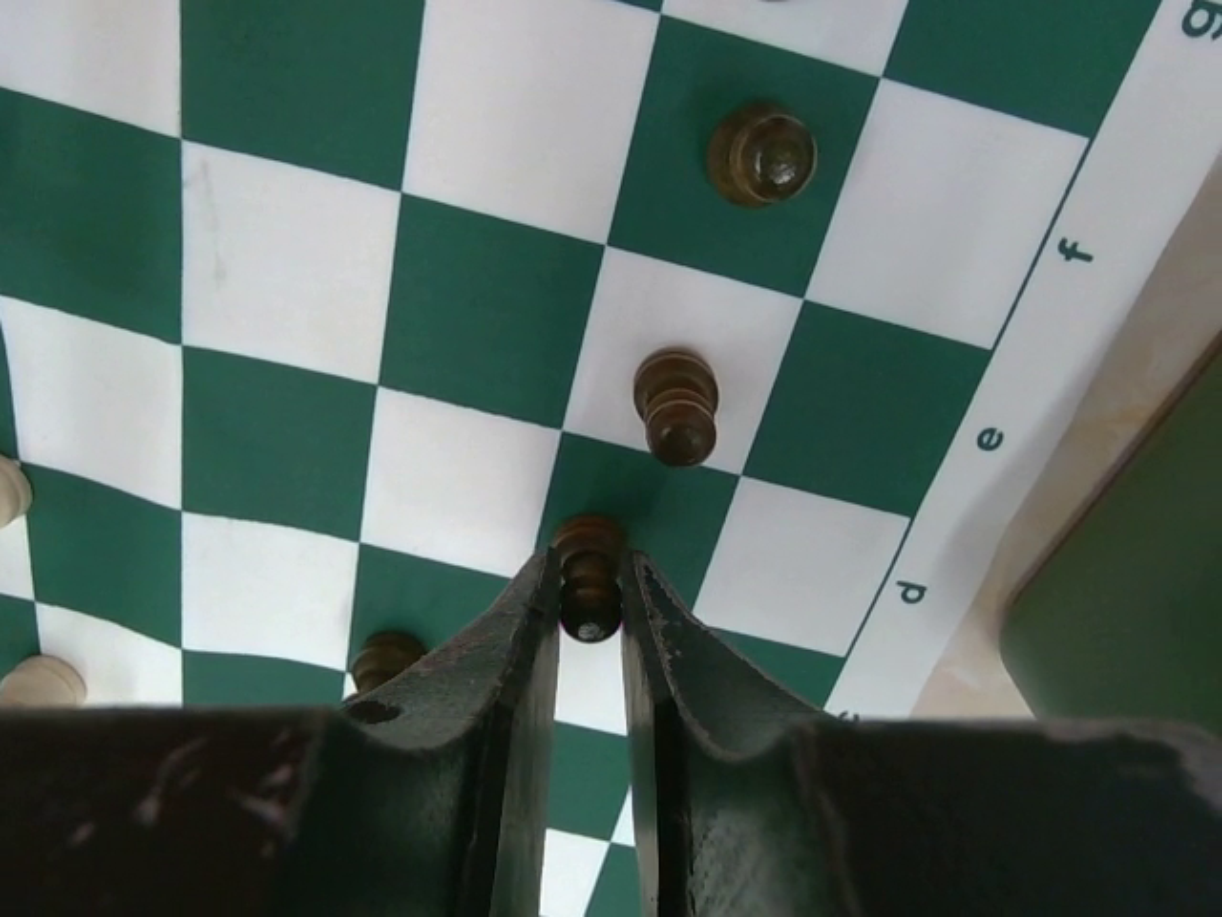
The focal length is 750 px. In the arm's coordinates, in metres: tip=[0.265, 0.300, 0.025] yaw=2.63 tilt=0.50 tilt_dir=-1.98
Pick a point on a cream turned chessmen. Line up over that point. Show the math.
Cream turned chessmen: pixel (44, 679)
Spot straight below the gripper: (592, 566)
Gap right in the picture ~ -0.130 m
Gap up in the picture ~ -0.040 m
Picture right, in the arm's axes = (cos(yaw), sin(yaw)) = (cos(2.63), sin(2.63)) = (-0.872, 0.490)
Picture up, in the arm's axes = (-sin(yaw), cos(yaw)) = (-0.490, -0.872)
Move = gap right * picture right + gap up * picture up = -0.130 * (-0.872, 0.490) + (-0.040) * (-0.490, -0.872) = (0.133, -0.029) m
Goal = tip + move = (0.265, 0.300) + (0.133, -0.029) = (0.398, 0.271) m
Length of the move = sqrt(0.133**2 + (-0.029)**2) = 0.136 m
Lined up to begin with (within 0.02 m)? 0.136 >= 0.02, so no
